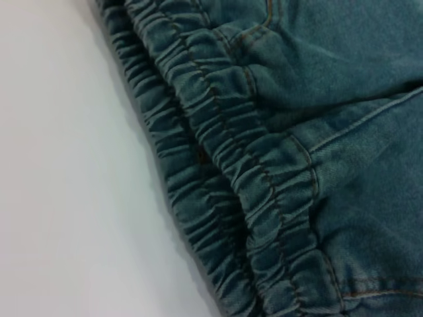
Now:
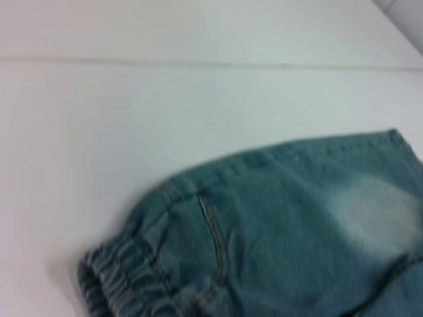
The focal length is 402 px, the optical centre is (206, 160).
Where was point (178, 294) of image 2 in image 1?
[219, 28]
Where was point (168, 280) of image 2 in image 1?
[207, 13]
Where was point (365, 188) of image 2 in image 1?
out of view
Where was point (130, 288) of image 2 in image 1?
[160, 11]
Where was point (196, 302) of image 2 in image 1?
[241, 38]
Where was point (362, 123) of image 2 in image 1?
out of view
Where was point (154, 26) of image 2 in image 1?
out of view
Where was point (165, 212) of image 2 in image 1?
out of view
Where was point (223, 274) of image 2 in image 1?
[274, 21]
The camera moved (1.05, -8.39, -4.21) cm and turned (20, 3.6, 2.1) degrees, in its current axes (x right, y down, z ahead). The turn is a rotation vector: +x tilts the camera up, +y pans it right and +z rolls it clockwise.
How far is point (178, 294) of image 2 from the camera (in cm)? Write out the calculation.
In image 1: (219, 28)
Lens distortion: small
Corrected for the turn = (219, 28) rotated by (-20, -3.6, -2.1) degrees = (191, 173)
Disparity in y = 173 - 294 = -121 px
Pixels from centre = 173 - 160 = 13 px
Depth = (focal length * move down - pixels from centre * move ahead) / disparity = (402 * (-8.39) - 13 * (-4.21)) / (-121) = (-3372.78 - (-54.73)) / (-121) = -3318.05 / (-121) = 27.4 cm
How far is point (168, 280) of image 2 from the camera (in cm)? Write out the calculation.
In image 1: (207, 13)
Lens distortion: small
Corrected for the turn = (207, 13) rotated by (-20, -3.6, -2.1) degrees = (180, 160)
Disparity in y = 160 - 280 = -120 px
Pixels from centre = 160 - 160 = 0 px
Depth = (focal length * move down - pixels from centre * move ahead) / disparity = (402 * (-8.39) - 0 * (-4.21)) / (-120) = (-3372.78 - 0) / (-120) = -3372.78 / (-120) = 28.1 cm
